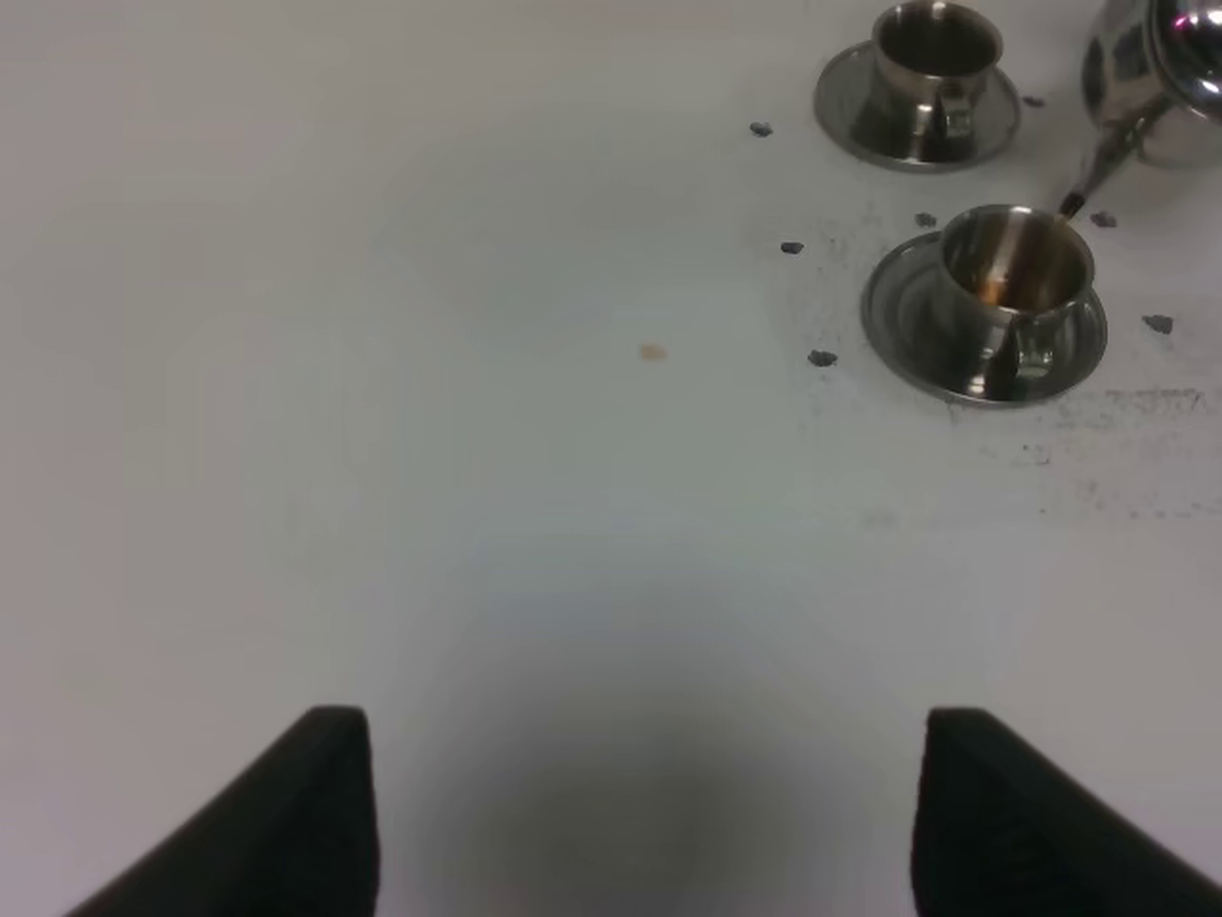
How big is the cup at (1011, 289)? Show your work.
True size ≈ 7.3 cm
Opposite edges: (995, 392), (1025, 209)
Size in the image = √((1025 − 995)² + (392 − 209)²) = 185 px
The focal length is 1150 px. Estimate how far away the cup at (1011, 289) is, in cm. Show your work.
Distance from the camera = focal length × true size ÷ size in the image = 1150 × 7.3 ÷ 185 = 45.4 cm
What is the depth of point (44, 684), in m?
0.39
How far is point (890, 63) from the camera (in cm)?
51.3
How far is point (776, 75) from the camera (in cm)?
56.9
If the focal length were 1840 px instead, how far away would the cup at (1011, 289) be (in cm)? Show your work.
Distance from the camera = focal length × true size ÷ size in the image = 1840 × 7.3 ÷ 185 = 72.6 cm
